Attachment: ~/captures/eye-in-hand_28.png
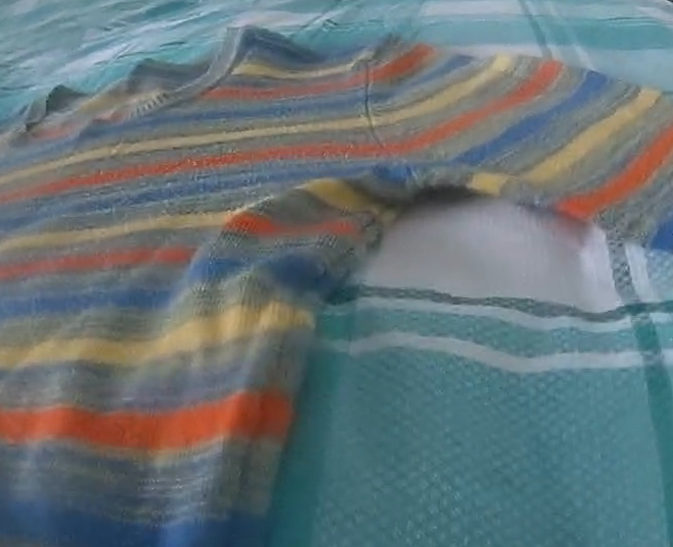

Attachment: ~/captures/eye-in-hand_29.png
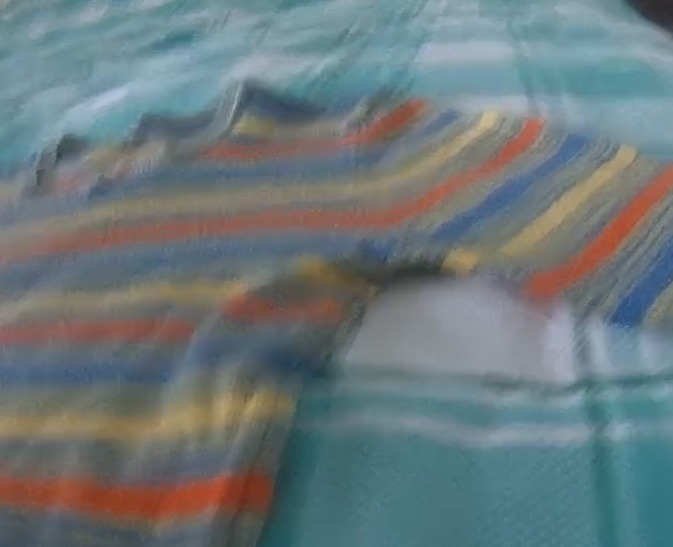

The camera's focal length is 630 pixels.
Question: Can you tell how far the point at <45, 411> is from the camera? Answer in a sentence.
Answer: Looking through the camera, the point at <45, 411> is about 196 millimetres away.

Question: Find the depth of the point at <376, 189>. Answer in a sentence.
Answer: The point at <376, 189> sits 291 millimetres from the camera.

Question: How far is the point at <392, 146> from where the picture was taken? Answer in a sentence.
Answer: The distance between the lens and the point at <392, 146> is 328 millimetres.

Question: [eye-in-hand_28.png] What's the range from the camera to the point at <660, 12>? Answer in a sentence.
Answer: From the lens, the point at <660, 12> is about 450 millimetres away.

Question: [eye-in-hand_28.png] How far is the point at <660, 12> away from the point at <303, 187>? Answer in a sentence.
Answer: The distance from the point at <660, 12> to the point at <303, 187> is 417 millimetres.

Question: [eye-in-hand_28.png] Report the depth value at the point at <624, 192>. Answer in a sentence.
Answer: In camera coordinates, the point at <624, 192> has a depth of 204 millimetres.

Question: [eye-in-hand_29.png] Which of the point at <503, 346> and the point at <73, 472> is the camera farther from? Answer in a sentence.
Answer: Of the point at <503, 346> and the point at <73, 472>, the one farther from the camera is the point at <503, 346>.

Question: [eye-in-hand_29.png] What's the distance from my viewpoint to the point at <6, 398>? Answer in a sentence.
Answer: Relative to the camera, the point at <6, 398> sits at a depth of 207 millimetres.

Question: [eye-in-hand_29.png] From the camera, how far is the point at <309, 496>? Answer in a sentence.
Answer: The distance from the camera to the point at <309, 496> is 155 millimetres.

